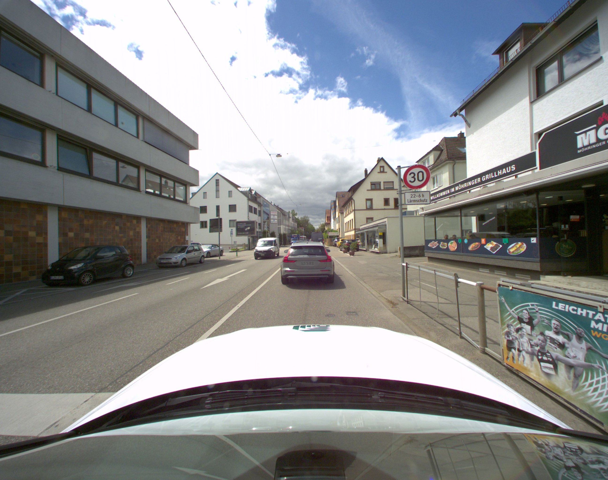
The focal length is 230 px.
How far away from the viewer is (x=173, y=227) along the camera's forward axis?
19.4 meters

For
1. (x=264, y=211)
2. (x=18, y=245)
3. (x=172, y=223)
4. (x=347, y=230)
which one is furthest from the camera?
(x=264, y=211)

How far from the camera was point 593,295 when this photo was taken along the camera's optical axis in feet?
16.3

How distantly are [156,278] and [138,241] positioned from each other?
24.0ft

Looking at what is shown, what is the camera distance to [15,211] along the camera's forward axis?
9.74m

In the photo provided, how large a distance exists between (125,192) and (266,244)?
1123 cm

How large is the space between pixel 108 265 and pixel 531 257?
15556 mm

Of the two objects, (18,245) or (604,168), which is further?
(18,245)

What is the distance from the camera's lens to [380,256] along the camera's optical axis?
676 inches

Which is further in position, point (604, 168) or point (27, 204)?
point (27, 204)

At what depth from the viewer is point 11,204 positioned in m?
9.63

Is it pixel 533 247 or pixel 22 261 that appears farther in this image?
pixel 22 261

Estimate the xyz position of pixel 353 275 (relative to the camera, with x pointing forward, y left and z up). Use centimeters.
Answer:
(948, -190, -152)

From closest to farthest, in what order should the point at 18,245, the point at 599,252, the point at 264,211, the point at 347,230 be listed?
the point at 599,252
the point at 18,245
the point at 347,230
the point at 264,211

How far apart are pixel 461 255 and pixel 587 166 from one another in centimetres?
511

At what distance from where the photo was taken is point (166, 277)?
419 inches

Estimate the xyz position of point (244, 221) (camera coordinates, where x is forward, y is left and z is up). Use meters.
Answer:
(41.56, 11.65, 3.10)

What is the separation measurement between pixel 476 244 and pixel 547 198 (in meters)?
2.56

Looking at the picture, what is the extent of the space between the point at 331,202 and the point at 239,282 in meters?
64.3

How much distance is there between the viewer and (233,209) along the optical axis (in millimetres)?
48731

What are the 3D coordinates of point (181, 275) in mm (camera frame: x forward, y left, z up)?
(11108, 6203, -1793)

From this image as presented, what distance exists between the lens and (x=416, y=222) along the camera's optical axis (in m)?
19.2

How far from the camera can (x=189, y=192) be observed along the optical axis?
859 inches
